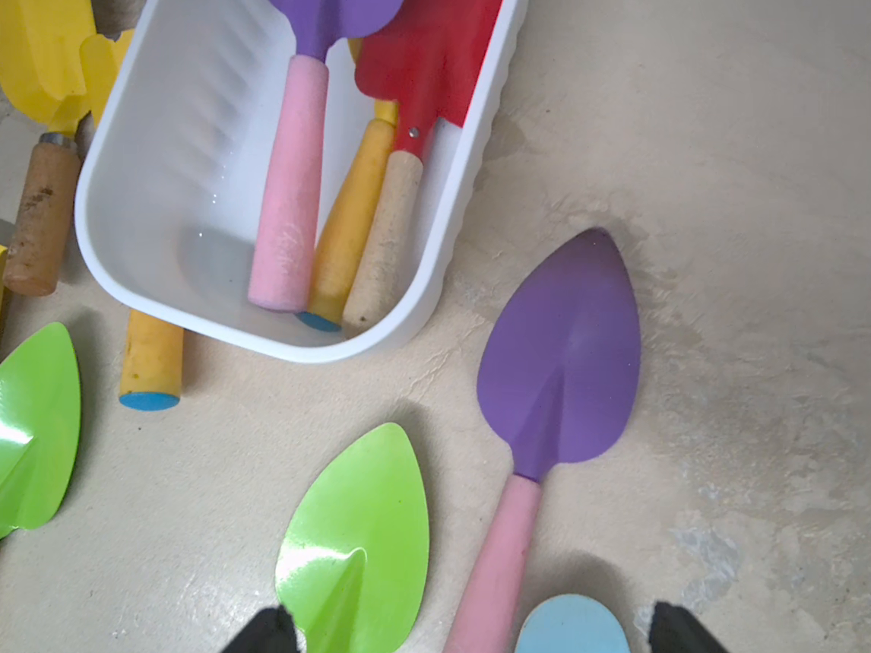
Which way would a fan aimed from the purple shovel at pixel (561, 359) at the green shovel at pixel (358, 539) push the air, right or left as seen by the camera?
Left
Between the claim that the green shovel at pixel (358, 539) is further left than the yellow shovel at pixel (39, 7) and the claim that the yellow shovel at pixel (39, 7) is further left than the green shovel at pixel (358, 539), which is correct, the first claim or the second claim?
The second claim
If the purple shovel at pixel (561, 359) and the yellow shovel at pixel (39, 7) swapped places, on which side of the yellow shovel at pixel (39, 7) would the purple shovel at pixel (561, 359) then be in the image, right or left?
Left
